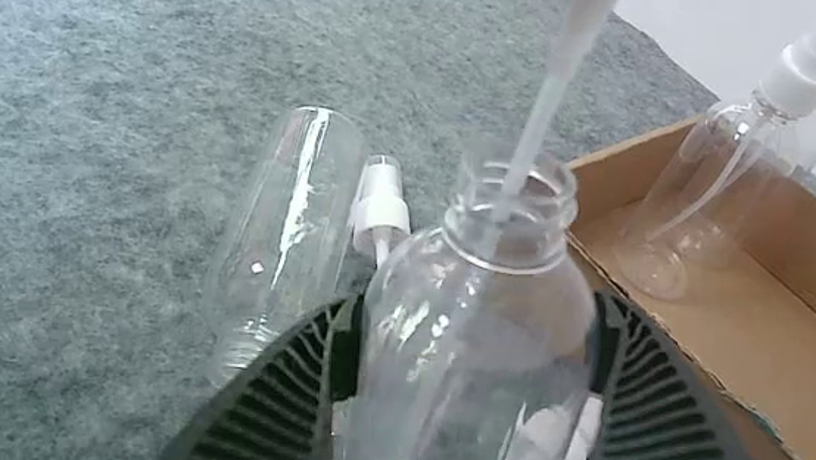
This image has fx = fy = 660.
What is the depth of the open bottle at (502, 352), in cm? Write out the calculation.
Real size ≈ 4.2 cm
Endpoints: (363, 330), (593, 367)
Size in pixels = √((593 − 363)² + (367 − 330)²) = 233 px
Distance from the camera = focal length × real size / size in pixels = 660 × 4.2 / 233 = 11.9 cm
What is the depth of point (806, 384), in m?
0.305
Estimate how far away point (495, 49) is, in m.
0.421
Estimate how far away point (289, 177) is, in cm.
27.8
